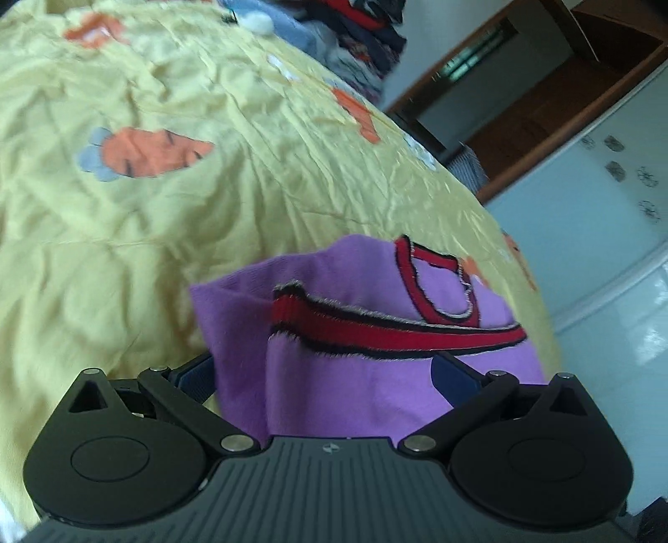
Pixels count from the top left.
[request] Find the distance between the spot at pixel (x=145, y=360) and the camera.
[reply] 11.5 centimetres
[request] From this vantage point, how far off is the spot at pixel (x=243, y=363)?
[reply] 13.9 centimetres
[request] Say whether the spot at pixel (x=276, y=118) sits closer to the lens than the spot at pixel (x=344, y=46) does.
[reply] yep
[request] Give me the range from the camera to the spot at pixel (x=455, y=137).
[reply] 359.8 centimetres
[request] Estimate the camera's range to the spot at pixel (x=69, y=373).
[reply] 8.9 centimetres
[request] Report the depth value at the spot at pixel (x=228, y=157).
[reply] 21.0 centimetres
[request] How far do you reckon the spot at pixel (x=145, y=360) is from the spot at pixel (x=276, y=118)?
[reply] 26.3 centimetres
